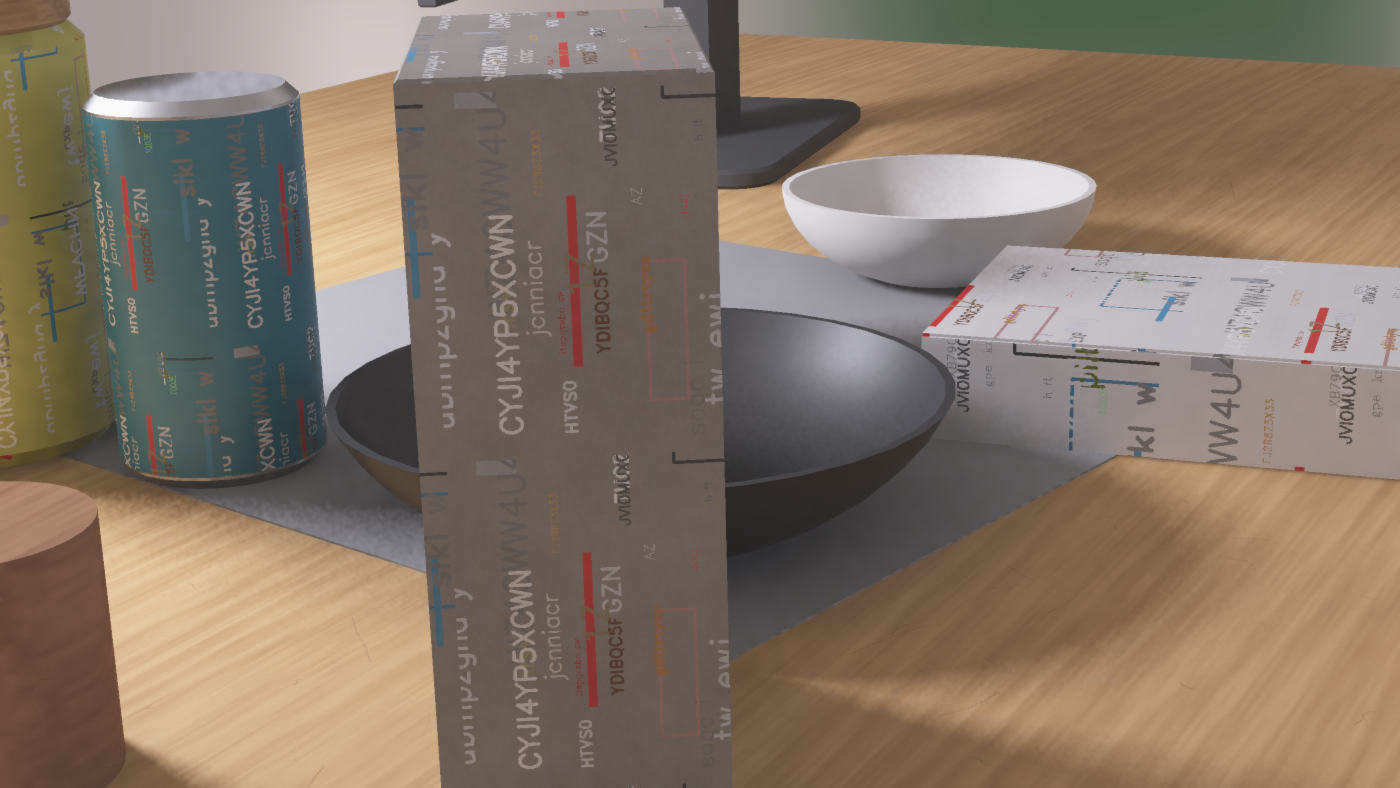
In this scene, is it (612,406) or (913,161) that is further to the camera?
(913,161)

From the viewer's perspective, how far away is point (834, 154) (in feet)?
3.852

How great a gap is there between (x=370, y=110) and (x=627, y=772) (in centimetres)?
95.7

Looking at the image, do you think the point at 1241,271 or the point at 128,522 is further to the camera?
the point at 1241,271

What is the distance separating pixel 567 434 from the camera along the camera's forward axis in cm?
42.5

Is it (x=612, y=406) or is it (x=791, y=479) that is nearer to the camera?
(x=612, y=406)

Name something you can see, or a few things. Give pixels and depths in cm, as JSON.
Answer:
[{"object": "box", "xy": [568, 395], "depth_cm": 42.2}]

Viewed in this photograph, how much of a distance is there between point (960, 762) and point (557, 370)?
0.463 feet

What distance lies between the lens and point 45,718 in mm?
471

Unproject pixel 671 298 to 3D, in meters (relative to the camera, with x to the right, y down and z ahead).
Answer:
(-0.006, -0.018, 0.418)

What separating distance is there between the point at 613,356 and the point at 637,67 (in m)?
0.056

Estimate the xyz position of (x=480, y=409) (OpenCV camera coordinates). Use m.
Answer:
(-0.043, 0.003, 0.422)

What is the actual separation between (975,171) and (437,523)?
22.72 inches

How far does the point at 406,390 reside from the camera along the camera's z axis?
2.203ft

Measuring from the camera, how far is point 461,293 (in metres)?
0.415

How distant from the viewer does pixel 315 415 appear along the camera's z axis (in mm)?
692

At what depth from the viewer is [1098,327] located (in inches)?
27.51

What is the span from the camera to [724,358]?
2.328 feet
